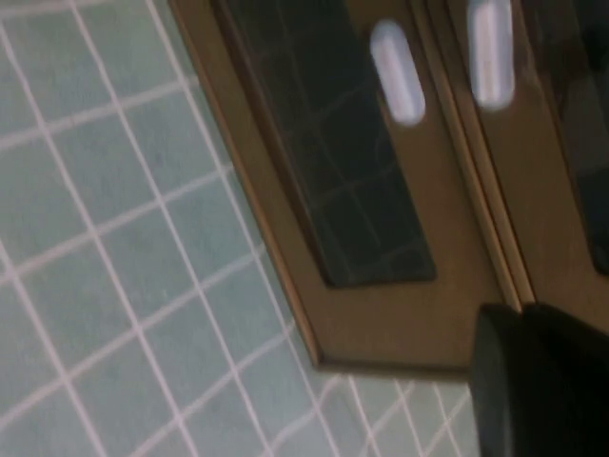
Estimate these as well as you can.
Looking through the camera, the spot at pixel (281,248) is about 14 in away.
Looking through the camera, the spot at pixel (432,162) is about 10 in away.
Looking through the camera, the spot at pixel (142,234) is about 12 in away.
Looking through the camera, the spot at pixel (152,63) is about 12 in away.
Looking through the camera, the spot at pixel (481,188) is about 9 in away.
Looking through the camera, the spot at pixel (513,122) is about 9 in away.
